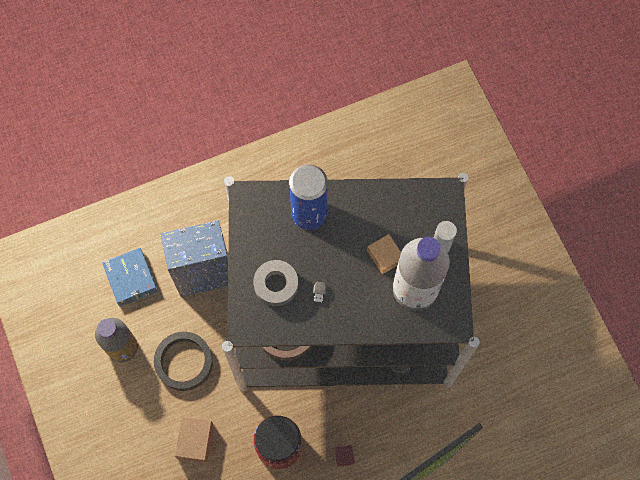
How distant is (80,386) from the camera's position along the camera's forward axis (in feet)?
5.926

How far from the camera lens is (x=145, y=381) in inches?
71.23

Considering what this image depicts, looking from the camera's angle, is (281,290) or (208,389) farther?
(208,389)

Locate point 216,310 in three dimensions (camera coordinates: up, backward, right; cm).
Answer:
(-12.5, -185.0, -18.4)

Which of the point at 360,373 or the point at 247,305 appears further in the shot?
the point at 360,373

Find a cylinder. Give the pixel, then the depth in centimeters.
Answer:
[445, 234], 147.0 centimeters

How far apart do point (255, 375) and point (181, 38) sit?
121.4 cm

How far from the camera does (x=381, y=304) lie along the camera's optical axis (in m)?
1.515

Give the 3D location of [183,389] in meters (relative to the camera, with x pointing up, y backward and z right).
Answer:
(-0.258, -1.790, -0.235)

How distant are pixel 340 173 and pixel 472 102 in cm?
29.1

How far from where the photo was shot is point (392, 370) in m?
1.807

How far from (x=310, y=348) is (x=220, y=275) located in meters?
0.237

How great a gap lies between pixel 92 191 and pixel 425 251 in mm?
1434

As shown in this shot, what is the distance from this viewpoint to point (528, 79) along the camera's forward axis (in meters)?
2.680

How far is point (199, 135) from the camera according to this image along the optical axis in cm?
262.8

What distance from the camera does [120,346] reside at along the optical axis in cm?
172.6

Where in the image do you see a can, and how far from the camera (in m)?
(308, 196), 1.425 m

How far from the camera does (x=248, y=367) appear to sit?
5.403 feet

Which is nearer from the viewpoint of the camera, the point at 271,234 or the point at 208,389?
the point at 271,234
